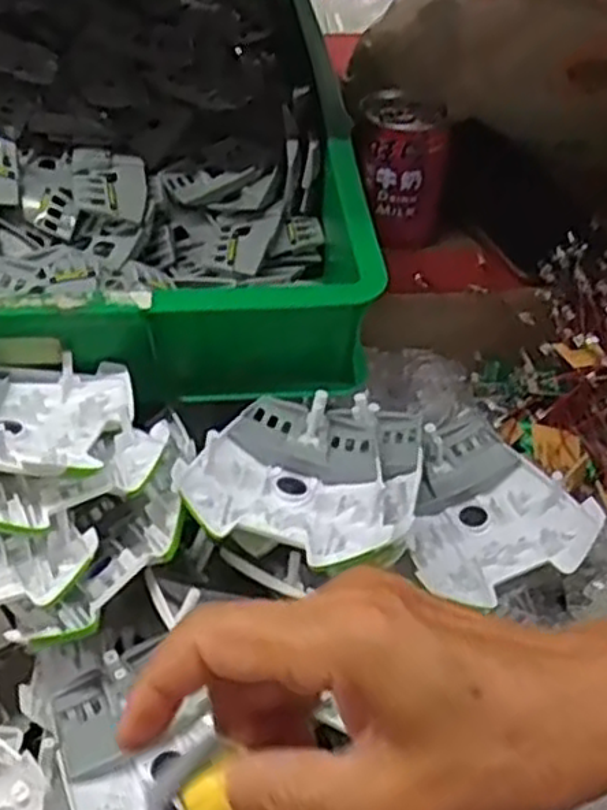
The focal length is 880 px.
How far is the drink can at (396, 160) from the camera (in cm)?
59.9
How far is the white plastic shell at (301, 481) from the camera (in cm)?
44.6
